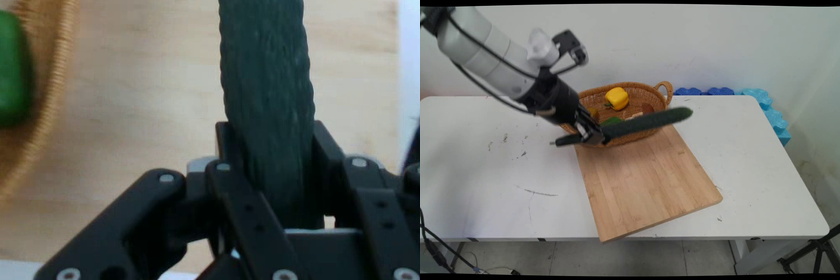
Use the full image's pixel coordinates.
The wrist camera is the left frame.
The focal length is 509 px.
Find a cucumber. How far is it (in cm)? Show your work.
Location: (264, 50)
Edge pixels: (220, 62), (308, 55)
Apparent span = √((308 - 220)² + (62 - 55)²) = 88 px
Actual span ≈ 3.0 cm
Distance = focal length × actual span / apparent span = 509 × 3.0 / 88 = 17.4 cm
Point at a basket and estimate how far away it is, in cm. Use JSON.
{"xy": [62, 16], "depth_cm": 35.2}
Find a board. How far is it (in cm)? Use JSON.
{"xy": [147, 76], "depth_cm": 41.9}
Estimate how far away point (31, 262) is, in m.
0.377
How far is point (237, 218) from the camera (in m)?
0.116
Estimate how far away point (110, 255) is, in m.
0.110
